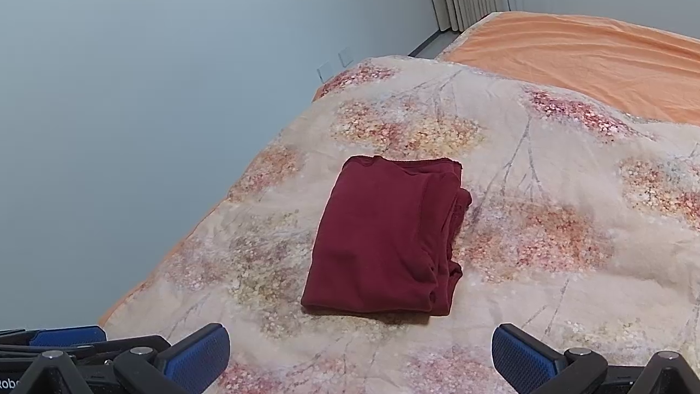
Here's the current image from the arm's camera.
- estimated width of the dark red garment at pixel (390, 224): 195 millimeters
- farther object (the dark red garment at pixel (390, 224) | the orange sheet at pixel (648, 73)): the orange sheet
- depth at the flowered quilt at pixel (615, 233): 495 millimeters
